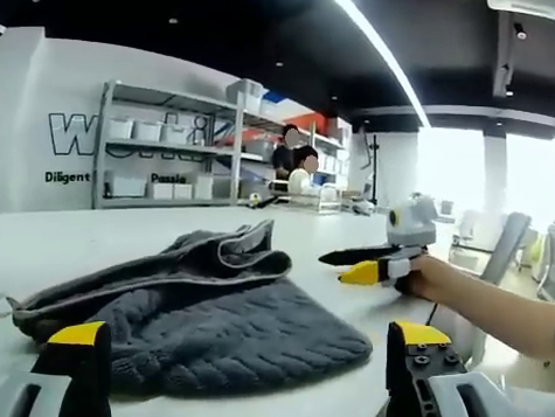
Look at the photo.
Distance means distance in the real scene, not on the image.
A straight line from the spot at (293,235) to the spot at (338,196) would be 36 inches long.
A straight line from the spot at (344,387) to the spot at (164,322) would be 6 inches long.
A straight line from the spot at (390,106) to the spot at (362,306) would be 226 inches long.
